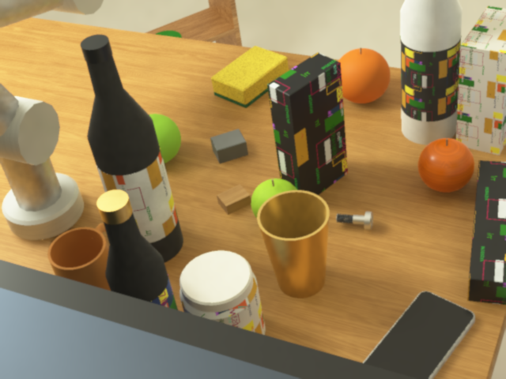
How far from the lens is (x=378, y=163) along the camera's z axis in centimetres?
111.5

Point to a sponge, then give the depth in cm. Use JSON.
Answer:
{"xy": [249, 76], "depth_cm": 125.0}

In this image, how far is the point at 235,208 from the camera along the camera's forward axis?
107.6 cm

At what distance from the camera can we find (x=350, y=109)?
3.977ft

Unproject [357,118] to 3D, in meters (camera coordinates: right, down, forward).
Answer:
(0.152, -0.102, 1.193)

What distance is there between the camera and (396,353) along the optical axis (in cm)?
87.0

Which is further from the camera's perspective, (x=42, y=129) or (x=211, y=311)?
(x=42, y=129)

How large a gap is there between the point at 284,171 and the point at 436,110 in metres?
0.22

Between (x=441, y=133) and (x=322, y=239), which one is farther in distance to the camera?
(x=441, y=133)

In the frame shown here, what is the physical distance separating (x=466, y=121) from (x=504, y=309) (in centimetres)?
28.6

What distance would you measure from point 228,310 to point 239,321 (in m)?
0.02

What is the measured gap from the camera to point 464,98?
41.89 inches

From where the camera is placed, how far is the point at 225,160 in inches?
45.46

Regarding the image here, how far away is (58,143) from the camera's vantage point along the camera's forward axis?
1.24 meters

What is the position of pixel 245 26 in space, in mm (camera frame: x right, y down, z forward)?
(-27, -591, 2981)

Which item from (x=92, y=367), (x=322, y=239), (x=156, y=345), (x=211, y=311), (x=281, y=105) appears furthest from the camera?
(x=281, y=105)

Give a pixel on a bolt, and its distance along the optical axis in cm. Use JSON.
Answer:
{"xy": [356, 219], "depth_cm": 101.7}

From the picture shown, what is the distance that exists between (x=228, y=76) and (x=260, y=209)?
0.39 metres

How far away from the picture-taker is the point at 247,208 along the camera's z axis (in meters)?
1.08
